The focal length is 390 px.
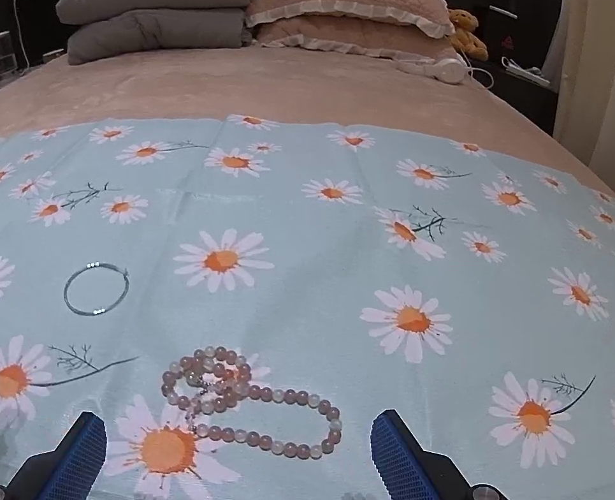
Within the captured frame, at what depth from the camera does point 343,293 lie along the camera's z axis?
0.827ft

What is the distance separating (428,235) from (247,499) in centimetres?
25.0

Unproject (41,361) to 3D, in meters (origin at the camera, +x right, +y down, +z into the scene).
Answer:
(-0.150, 0.060, 0.179)

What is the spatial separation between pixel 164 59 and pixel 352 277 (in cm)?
97.0

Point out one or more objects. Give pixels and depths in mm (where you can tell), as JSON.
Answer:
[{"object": "pink bead necklace", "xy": [253, 408]}, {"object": "daisy cloth", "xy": [298, 245], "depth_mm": 285}]

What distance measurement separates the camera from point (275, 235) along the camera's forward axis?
0.29m

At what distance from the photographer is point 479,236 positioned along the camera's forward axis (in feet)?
1.09

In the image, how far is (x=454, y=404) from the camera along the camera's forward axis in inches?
7.62

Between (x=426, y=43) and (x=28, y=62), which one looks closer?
(x=426, y=43)

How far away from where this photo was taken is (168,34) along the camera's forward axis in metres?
1.06

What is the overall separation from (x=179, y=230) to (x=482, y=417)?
0.794ft

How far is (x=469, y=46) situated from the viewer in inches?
53.18

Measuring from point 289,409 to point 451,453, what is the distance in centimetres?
8.8

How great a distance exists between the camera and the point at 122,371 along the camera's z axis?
185 mm

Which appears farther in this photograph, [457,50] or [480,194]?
[457,50]

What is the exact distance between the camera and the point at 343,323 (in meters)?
0.23

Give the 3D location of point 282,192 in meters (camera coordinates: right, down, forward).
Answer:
(-0.021, -0.050, 0.344)

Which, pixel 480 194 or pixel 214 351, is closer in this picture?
pixel 214 351
